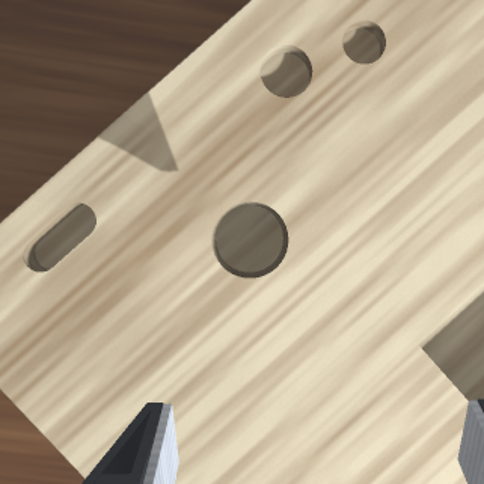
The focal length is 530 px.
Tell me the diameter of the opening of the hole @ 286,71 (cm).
1.8 centimetres
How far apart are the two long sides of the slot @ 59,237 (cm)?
1.2 centimetres
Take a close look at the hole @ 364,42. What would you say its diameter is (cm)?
1.5 centimetres
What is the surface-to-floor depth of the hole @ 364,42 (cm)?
0.8 centimetres
